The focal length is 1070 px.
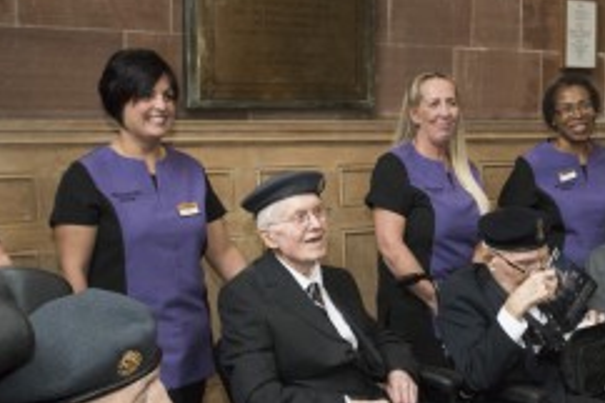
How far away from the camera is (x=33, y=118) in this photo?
14.8 feet

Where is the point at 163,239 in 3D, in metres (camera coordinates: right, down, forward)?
(-0.47, 0.13, 3.70)

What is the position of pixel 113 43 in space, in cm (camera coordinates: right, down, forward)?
(-80, -67, 468)

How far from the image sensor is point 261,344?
3241 mm

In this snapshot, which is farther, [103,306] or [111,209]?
[111,209]

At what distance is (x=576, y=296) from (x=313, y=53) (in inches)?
85.0

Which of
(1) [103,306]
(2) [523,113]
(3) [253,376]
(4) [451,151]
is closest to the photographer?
(1) [103,306]

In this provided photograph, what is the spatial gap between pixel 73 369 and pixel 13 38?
10.2ft

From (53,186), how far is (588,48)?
3308 mm

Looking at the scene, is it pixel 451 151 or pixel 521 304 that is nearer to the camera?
pixel 521 304

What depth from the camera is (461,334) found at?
3572 millimetres

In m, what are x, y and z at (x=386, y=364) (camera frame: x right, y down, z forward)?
(0.28, 0.54, 3.53)

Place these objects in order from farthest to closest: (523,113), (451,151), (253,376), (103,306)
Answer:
(523,113) → (451,151) → (253,376) → (103,306)

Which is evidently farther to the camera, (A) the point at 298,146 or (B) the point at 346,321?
(A) the point at 298,146

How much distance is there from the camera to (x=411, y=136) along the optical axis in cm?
455

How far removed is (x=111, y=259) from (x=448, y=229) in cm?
135

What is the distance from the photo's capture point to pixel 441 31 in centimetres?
565

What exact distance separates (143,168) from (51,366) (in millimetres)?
2168

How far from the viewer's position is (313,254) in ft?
11.1

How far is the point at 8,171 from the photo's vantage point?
4309 mm

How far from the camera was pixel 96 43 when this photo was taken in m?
4.65

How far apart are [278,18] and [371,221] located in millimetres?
1073

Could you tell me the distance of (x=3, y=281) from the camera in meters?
1.63
